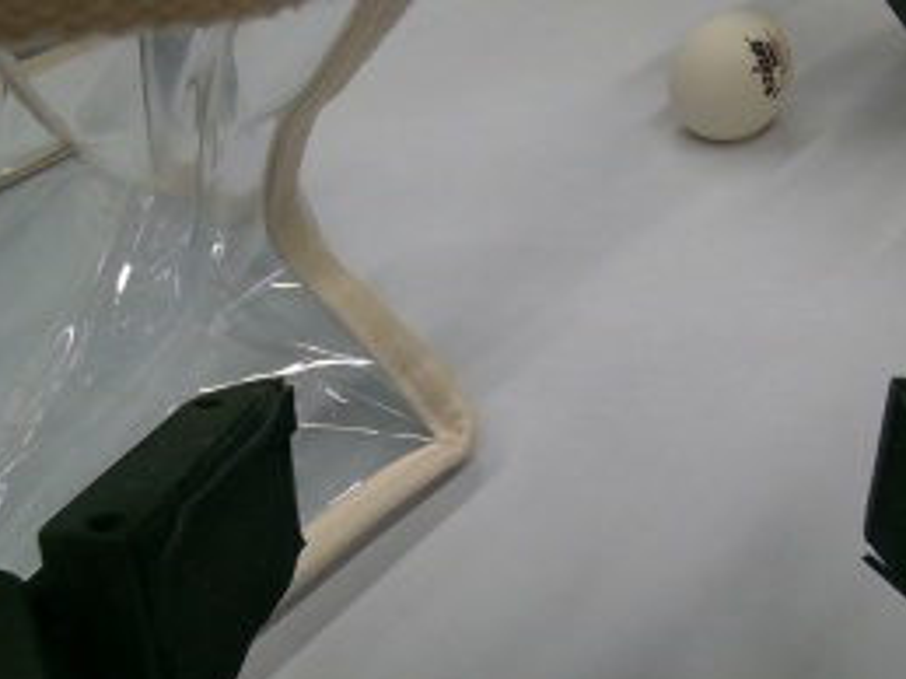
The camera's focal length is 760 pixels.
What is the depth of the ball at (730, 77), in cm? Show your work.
Actual span ≈ 3.7 cm
Endpoints: (669, 77), (788, 77)
Apparent span = 788 − 669 = 119 px
Depth = focal length × actual span / apparent span = 760 × 3.7 / 119 = 23.6 cm
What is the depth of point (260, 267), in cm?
23.3
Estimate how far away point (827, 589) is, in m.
0.14
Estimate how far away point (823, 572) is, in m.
0.15
